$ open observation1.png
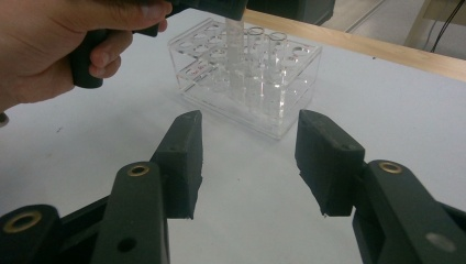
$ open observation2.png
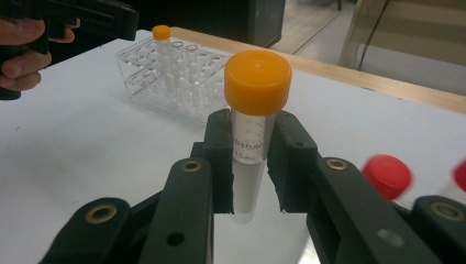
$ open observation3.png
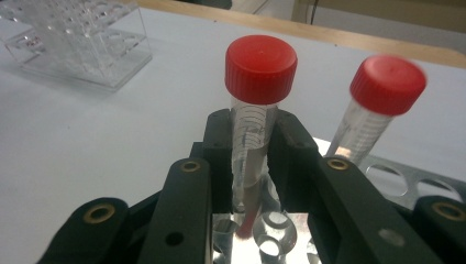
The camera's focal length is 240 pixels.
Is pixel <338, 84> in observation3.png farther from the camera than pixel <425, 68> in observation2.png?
No.
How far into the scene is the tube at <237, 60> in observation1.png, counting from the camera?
~239 mm.
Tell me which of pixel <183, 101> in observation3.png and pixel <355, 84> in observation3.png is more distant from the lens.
Pixel <183, 101> in observation3.png.
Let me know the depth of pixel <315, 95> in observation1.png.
~306 mm.
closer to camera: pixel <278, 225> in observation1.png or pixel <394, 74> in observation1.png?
Pixel <278, 225> in observation1.png.
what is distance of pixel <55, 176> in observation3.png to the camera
~204 mm.
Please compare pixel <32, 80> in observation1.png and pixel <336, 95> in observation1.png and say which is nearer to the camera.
Pixel <32, 80> in observation1.png.
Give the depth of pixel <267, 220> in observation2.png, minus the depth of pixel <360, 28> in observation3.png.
-1456 mm.
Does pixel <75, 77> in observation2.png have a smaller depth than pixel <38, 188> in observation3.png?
No.
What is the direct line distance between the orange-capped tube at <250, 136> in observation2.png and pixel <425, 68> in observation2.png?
~2408 mm.
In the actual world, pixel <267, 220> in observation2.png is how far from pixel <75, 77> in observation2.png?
~432 mm.
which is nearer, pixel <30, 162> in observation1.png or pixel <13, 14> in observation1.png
Pixel <13, 14> in observation1.png.
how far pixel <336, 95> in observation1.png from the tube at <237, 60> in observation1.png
~145 mm.
